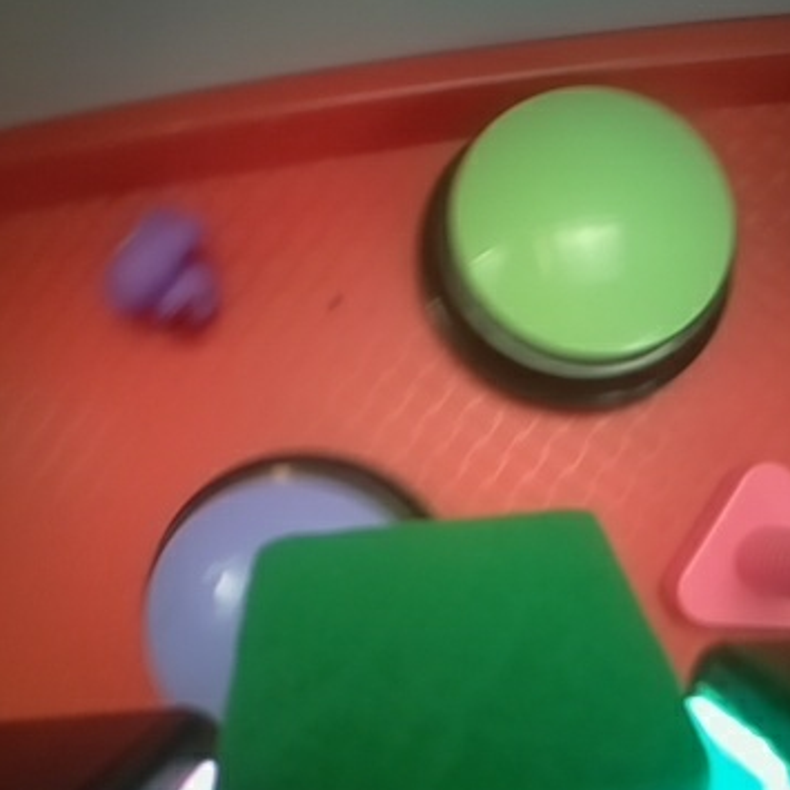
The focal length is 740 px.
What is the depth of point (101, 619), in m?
0.211
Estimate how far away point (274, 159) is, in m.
0.217
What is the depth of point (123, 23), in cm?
17.8
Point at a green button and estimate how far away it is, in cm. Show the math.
Pixel: (593, 205)
Opposite edges: (448, 224), (733, 224)
Span in the image = 733 - 448 = 285 px
Real span ≈ 7.2 cm
Depth = focal length × real span / span in the image = 740 × 7.2 / 285 = 18.7 cm
